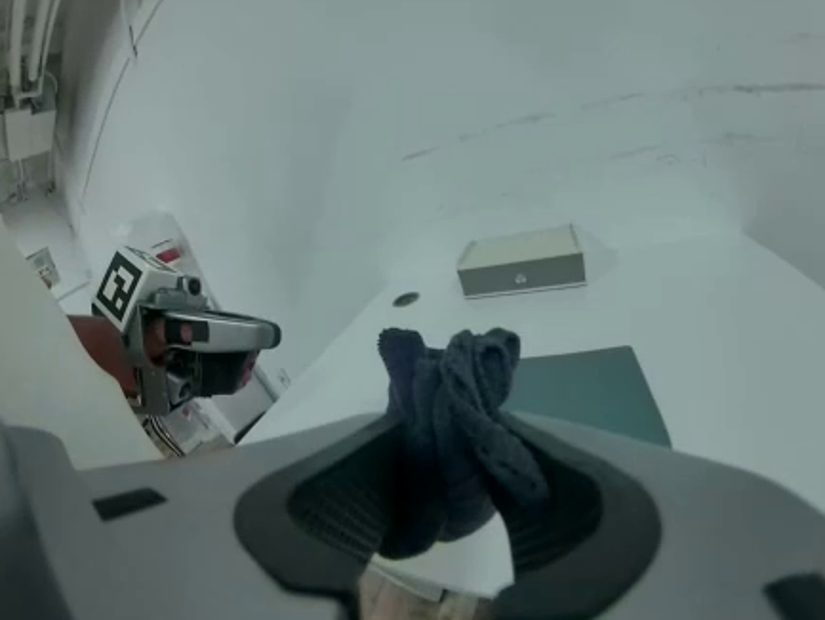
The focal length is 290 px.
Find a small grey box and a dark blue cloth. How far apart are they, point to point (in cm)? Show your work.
Small grey box: at (547, 258), depth ≈ 47.8 cm
Dark blue cloth: at (458, 451), depth ≈ 8.9 cm
Gap in the image plane ≈ 18.7 cm
Depth gap = 47.8 − 8.9 = 38.9 cm
Straight-line distance = √(gap in the image plane² + depth gap²) = √(18.7² + 38.9²) = 43.2 cm
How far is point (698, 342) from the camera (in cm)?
27.6
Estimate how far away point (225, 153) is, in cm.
74.2
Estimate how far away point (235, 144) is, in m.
0.716
